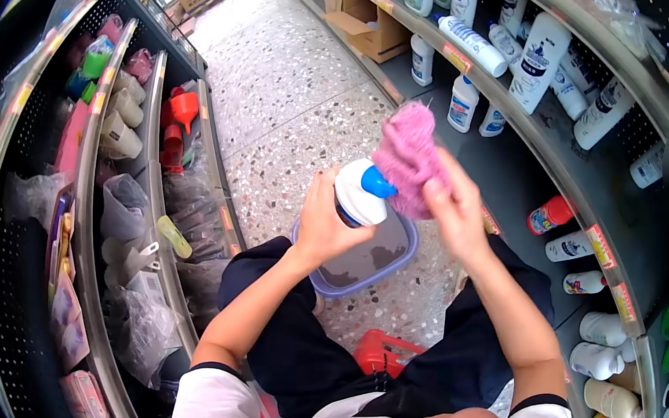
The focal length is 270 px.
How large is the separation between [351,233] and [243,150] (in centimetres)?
92.2

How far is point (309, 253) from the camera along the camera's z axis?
0.359 m

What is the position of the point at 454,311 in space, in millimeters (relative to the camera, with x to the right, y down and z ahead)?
(226, 200, 457)

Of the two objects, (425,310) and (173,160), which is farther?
(173,160)

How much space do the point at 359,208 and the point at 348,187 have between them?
0.095ft

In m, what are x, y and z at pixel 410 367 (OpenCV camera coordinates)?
(0.150, 0.333, 0.477)

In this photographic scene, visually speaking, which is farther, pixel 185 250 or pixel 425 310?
pixel 425 310

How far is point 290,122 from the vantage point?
111.2 centimetres

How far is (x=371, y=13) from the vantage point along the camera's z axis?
0.800 meters

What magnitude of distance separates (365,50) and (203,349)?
3.432 ft

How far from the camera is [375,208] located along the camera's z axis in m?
0.332

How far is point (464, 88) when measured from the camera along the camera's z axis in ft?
2.015

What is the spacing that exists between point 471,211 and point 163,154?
1.286 metres

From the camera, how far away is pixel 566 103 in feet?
1.238

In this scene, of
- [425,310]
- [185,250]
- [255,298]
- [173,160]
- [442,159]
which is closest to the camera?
[442,159]

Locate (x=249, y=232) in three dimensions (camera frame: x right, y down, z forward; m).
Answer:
(-0.329, 0.089, 1.004)

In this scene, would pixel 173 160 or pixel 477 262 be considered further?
pixel 173 160

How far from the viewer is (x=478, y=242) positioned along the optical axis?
9.49 inches

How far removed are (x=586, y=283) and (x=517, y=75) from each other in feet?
1.804

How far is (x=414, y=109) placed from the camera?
0.224 metres

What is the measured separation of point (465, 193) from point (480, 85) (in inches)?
15.84

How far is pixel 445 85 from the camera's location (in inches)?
32.67

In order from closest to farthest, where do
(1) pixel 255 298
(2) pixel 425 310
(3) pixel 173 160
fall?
(1) pixel 255 298 < (2) pixel 425 310 < (3) pixel 173 160
